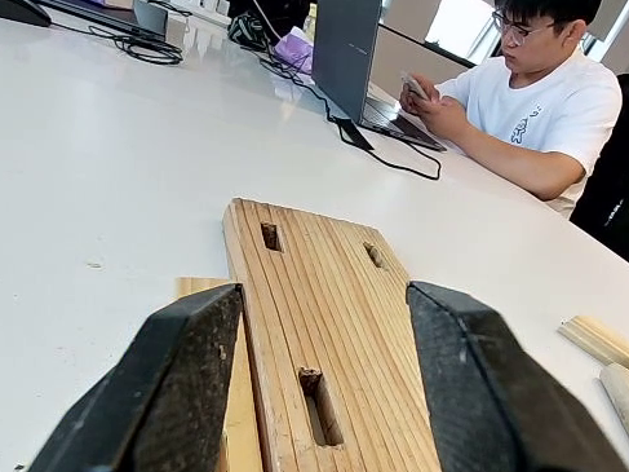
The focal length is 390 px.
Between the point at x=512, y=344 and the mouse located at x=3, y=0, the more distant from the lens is the mouse located at x=3, y=0.
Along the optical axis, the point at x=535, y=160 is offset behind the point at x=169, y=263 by 64.3 cm.
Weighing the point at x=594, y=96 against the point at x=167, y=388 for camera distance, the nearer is the point at x=167, y=388.
